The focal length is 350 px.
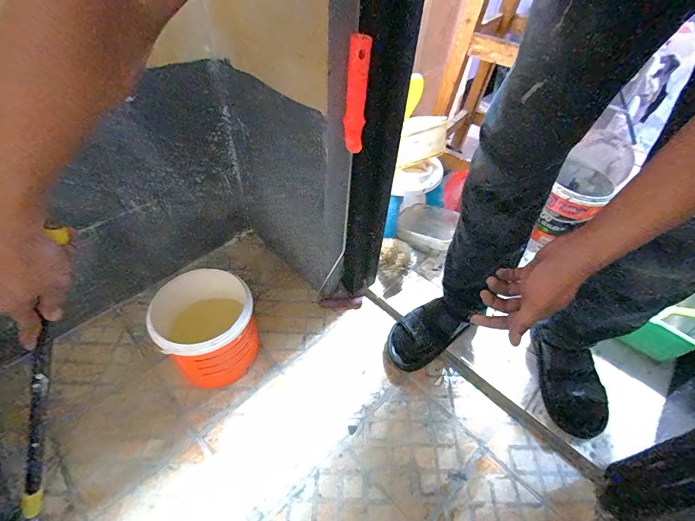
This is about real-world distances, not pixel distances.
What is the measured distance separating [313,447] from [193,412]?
0.860 ft

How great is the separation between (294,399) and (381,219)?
44.0cm

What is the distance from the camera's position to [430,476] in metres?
0.671

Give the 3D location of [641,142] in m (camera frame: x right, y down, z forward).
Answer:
(1.317, -0.527, 1.548)

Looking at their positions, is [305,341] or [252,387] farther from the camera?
[305,341]

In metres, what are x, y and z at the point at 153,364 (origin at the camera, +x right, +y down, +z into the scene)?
(-0.445, 0.239, 0.794)

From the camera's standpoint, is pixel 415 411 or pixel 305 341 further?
pixel 305 341

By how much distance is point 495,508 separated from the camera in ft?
2.100

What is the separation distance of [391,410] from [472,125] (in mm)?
1178

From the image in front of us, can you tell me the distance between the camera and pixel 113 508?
23.99 inches

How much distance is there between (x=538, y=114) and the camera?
494 mm

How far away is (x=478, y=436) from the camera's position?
72.3 cm

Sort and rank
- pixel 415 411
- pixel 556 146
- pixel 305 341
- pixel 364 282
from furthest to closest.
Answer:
pixel 364 282 > pixel 305 341 > pixel 415 411 > pixel 556 146

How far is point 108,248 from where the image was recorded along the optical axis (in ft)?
2.627

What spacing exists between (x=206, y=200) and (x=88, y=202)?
10.48 inches

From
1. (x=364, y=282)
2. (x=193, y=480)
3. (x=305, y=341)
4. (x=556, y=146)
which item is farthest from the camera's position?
(x=364, y=282)

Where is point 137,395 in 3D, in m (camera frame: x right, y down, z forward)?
(-0.452, 0.290, 0.745)

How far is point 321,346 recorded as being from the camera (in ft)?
2.776

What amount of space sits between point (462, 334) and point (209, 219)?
0.736m

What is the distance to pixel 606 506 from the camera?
621 mm

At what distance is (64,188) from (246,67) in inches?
16.81

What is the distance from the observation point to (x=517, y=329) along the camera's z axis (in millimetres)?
442

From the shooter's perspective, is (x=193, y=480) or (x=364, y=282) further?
(x=364, y=282)
